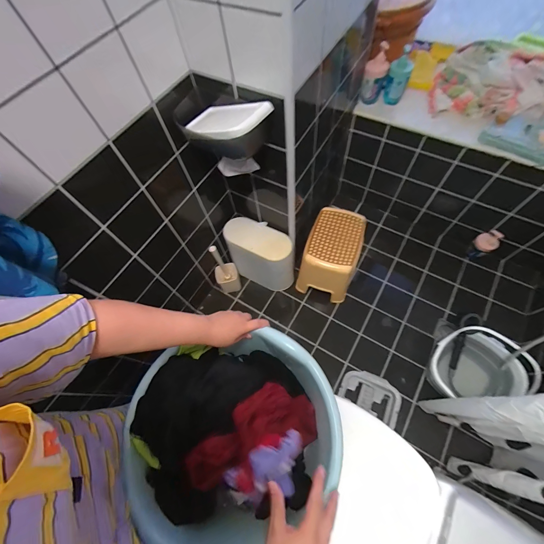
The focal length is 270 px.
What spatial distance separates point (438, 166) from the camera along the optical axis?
1.137 metres

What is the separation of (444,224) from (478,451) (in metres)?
1.002

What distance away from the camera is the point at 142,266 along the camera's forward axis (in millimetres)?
871

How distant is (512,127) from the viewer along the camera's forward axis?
928 mm

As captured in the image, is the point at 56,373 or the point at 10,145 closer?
the point at 56,373

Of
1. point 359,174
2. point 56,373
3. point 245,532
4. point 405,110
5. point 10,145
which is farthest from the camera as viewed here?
point 359,174

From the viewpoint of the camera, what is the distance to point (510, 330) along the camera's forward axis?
1239 mm

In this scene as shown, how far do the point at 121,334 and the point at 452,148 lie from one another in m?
1.279

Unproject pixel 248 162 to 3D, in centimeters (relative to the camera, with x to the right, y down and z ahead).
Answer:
(-6.6, -30.6, 75.2)

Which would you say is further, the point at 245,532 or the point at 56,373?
the point at 245,532

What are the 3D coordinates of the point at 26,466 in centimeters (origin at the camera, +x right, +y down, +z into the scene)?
(-20.5, 16.2, 22.4)

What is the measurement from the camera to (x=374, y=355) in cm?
119.9

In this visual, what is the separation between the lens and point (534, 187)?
99.2cm

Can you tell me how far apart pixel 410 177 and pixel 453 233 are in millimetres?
374

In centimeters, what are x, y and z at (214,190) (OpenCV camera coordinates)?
(-23.3, -32.8, 107.7)

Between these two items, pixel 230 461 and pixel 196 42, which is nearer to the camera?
pixel 230 461

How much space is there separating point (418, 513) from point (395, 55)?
146.0cm

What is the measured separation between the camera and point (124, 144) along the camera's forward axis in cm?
62.6

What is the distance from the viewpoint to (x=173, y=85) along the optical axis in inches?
27.91

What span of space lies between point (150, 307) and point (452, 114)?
1296 millimetres

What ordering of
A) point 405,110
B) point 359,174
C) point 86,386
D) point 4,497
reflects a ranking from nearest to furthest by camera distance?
point 4,497 < point 86,386 < point 405,110 < point 359,174

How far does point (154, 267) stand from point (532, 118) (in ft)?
4.751

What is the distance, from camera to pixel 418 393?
111.8 cm
